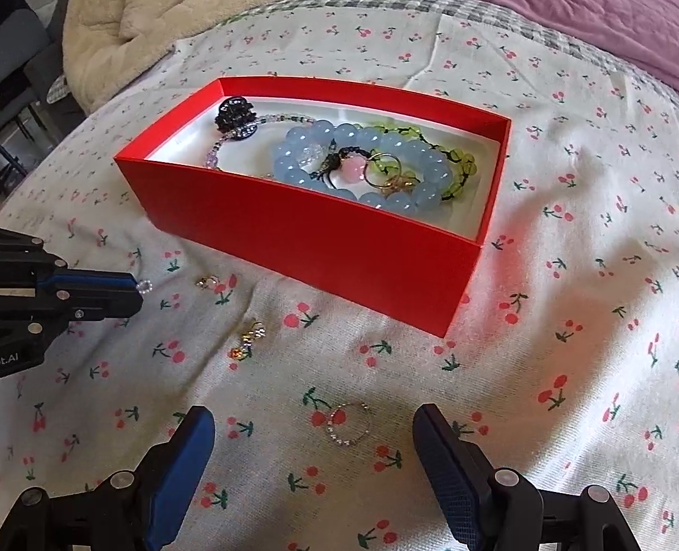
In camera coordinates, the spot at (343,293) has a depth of 14.5cm.
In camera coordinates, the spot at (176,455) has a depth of 7.5cm.
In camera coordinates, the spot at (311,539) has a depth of 8.8cm.
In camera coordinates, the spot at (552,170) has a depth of 18.7cm.
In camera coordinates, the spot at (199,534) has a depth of 9.1cm.
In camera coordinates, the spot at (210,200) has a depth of 13.6cm.
